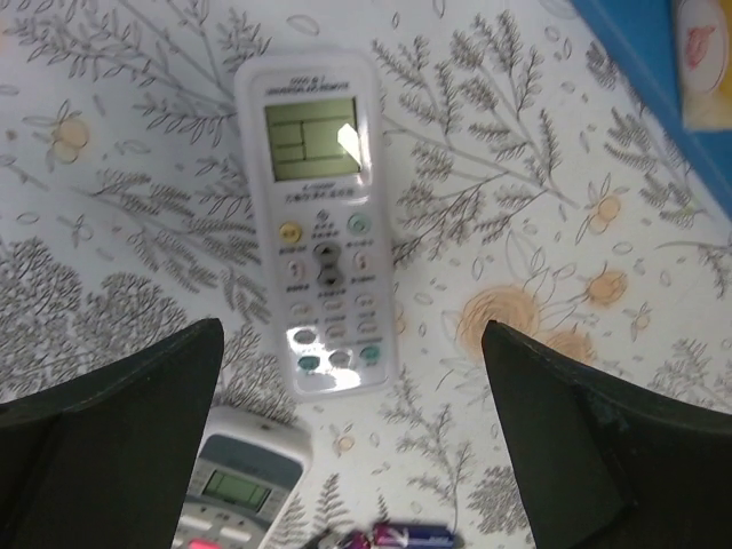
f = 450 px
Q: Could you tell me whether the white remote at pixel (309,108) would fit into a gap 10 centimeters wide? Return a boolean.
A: True
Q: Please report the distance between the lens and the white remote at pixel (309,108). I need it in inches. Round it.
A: About 6 inches
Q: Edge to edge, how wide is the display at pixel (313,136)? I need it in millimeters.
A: About 30 millimeters
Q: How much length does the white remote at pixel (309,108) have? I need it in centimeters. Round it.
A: About 13 centimeters
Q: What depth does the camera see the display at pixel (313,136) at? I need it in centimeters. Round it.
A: About 15 centimeters
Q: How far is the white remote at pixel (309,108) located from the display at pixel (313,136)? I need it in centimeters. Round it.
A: About 1 centimeter
